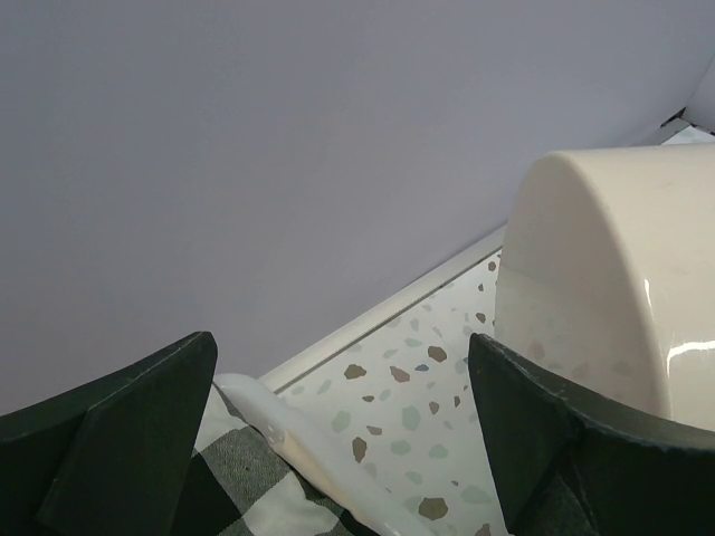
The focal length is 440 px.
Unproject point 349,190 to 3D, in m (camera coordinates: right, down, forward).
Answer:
(-0.012, -0.062, 0.336)

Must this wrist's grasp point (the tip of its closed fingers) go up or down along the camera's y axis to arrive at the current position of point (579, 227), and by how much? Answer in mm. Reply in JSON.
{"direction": "up", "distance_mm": 43}

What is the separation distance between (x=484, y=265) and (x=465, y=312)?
6.6 centimetres

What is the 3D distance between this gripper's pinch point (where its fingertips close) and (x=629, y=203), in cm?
12.0

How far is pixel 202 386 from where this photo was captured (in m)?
0.136

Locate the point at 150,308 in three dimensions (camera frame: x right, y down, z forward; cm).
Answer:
(-14.5, 2.5, 29.3)

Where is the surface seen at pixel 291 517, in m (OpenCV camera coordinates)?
(-0.039, 0.132, 0.231)

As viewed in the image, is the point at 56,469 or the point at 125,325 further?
the point at 125,325

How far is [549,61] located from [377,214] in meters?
0.207

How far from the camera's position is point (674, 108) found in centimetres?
62.7

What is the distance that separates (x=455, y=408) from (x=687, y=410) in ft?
0.831

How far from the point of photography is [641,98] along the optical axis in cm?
54.5

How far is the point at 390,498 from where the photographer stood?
0.233 metres

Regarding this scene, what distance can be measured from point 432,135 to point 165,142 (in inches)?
8.15

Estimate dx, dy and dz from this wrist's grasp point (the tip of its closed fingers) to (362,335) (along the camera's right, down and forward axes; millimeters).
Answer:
(6, 39, 282)

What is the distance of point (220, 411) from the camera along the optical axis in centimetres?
26.3

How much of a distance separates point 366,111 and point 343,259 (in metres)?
0.134

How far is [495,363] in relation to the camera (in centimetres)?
12.0

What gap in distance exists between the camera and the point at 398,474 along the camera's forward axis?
13.30 inches

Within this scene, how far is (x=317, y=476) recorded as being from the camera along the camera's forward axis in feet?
0.787

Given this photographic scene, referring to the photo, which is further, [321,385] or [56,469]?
[321,385]

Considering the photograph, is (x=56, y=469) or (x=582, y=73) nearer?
(x=56, y=469)

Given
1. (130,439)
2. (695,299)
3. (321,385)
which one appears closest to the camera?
(130,439)

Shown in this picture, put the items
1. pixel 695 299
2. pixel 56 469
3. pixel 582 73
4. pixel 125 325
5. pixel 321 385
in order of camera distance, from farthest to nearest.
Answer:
pixel 582 73, pixel 321 385, pixel 125 325, pixel 695 299, pixel 56 469

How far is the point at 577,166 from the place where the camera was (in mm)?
187

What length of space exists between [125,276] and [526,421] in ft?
0.822

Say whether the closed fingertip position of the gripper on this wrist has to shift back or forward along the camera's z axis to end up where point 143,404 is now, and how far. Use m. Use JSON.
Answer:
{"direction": "back", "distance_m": 0.049}
